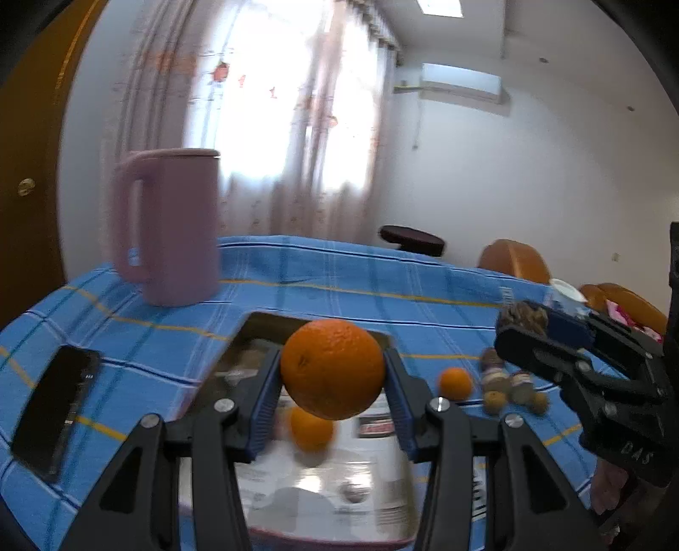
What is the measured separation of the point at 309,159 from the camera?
1.39 meters

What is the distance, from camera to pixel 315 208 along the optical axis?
1665 millimetres

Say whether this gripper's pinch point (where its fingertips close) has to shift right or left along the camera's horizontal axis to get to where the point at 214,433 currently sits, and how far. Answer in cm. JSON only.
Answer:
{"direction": "left", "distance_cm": 3.3}

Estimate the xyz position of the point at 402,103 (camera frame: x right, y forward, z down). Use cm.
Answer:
(72.9, 211.2, -194.4)

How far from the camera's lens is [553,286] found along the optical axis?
40.7 centimetres

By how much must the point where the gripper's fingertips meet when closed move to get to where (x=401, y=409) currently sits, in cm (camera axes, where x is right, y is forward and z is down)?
(2.4, -5.1, 0.6)

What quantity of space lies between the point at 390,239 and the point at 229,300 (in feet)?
6.28

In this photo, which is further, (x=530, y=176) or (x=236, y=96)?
(x=530, y=176)

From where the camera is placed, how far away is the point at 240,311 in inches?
13.01

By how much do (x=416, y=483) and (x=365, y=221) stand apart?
2.38m

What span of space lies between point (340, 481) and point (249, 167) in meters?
1.25

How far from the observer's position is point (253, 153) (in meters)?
1.07

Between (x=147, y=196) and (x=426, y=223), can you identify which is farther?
(x=426, y=223)

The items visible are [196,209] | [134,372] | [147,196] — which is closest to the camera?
[134,372]

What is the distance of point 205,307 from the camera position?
0.33 meters

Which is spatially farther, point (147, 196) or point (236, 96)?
point (236, 96)

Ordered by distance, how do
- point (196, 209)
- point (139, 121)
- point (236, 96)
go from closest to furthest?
point (196, 209) → point (139, 121) → point (236, 96)

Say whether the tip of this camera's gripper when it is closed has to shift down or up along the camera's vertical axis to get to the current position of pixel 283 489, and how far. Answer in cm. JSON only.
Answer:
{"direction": "down", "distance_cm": 9.9}

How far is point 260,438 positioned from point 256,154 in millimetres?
1280

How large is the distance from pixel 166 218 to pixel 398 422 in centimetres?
32.7

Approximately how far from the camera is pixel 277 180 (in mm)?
1312

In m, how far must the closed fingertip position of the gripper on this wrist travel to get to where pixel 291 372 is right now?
0.04

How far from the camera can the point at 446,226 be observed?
92.72 inches

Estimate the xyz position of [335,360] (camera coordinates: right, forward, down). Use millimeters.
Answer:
(1, 97, 27)

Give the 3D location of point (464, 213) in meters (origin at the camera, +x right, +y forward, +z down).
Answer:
(1.303, 2.230, -0.749)

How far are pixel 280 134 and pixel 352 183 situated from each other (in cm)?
100.9

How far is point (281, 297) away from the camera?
15.15 inches
